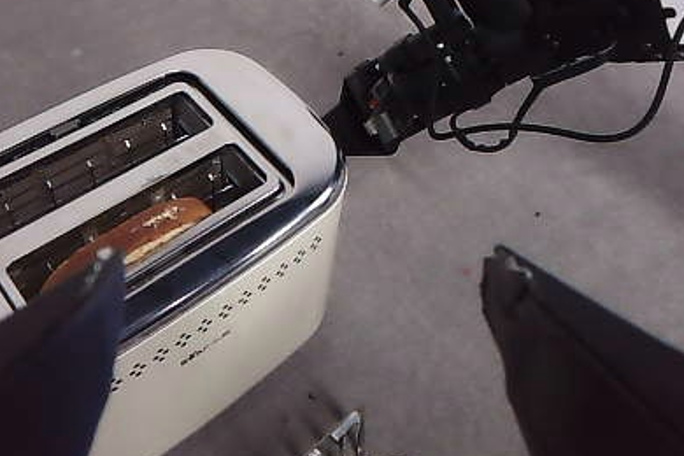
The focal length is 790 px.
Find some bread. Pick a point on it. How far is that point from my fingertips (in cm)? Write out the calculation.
Where the fingertips would meet: pixel (307, 275), depth ≈ 13.3 cm
Bread: pixel (141, 235), depth ≈ 42.8 cm
Ahead = object depth − fingertip depth = 42.8 − 13.3 = 29.5 cm
Right of the fingertips ≈ -9.0 cm
Down from the fingertips ≈ 3.8 cm
Total distance = √(ahead² + right² + down²) = √(29.5² + (-9.0)² + 3.8²) = 31.1 cm
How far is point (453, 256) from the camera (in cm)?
64.7
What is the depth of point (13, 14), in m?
0.798
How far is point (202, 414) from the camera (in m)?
0.507
